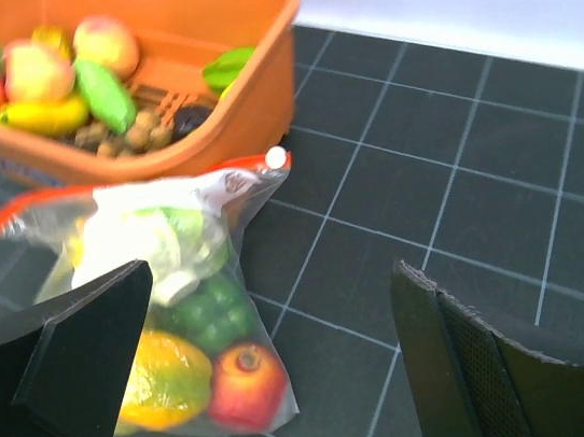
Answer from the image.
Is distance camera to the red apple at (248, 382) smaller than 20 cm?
no
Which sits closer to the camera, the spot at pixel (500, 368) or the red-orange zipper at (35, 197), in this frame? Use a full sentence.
In the depth comparison of the spot at pixel (500, 368) and the red-orange zipper at (35, 197), the closer one is the spot at pixel (500, 368).
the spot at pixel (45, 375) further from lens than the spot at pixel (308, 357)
no
